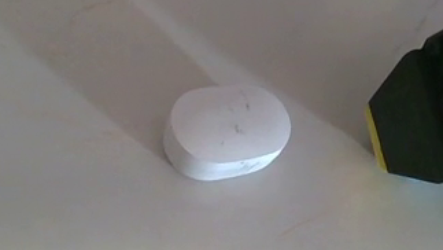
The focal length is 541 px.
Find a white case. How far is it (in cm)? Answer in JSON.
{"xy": [228, 132], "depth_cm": 23.9}
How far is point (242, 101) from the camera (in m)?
0.250
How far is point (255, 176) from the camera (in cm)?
26.7
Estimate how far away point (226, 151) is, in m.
0.236
